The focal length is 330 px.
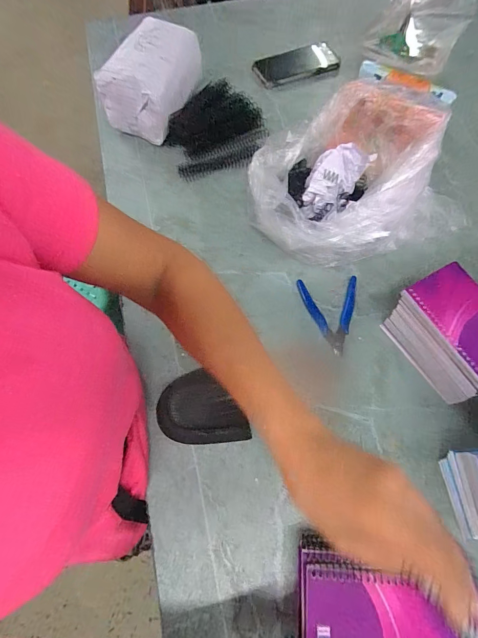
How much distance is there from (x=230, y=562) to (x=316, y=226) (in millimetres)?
422

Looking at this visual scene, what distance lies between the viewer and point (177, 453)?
41.0cm

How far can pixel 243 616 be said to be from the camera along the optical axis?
35.0 cm

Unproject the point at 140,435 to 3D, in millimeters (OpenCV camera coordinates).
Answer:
(-117, 139, 397)

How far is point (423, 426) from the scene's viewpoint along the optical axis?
41.9cm

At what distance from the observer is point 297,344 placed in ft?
1.510

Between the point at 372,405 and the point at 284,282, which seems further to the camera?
the point at 284,282

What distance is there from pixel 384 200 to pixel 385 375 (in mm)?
232

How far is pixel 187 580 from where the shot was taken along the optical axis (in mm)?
360

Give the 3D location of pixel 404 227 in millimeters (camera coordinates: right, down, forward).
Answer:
(244, -136, 493)

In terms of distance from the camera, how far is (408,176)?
464mm

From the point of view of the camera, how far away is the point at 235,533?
37.8 cm

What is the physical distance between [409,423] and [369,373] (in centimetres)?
7.7

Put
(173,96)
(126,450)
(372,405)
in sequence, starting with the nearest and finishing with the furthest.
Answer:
1. (126,450)
2. (372,405)
3. (173,96)

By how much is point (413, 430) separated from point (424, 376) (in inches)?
2.85

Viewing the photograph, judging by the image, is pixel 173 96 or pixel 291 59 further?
pixel 291 59

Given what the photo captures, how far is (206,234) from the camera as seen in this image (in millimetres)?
547

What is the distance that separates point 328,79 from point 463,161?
0.323 m

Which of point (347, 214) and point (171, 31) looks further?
point (171, 31)

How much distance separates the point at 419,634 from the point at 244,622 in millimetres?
167

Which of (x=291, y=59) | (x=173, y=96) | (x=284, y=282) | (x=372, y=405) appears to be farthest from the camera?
(x=291, y=59)

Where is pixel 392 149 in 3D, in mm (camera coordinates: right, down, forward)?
(248, -273, 537)

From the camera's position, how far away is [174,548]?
0.371 meters
